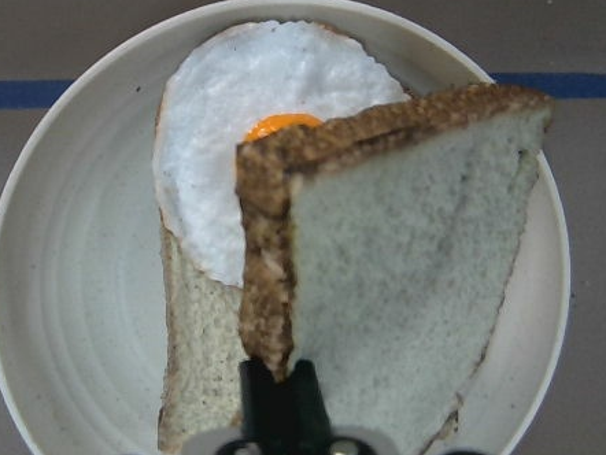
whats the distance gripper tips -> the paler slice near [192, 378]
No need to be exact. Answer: 7 cm
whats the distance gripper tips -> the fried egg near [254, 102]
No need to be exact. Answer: 9 cm
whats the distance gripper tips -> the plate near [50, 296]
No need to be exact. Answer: 10 cm
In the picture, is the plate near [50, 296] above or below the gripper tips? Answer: above
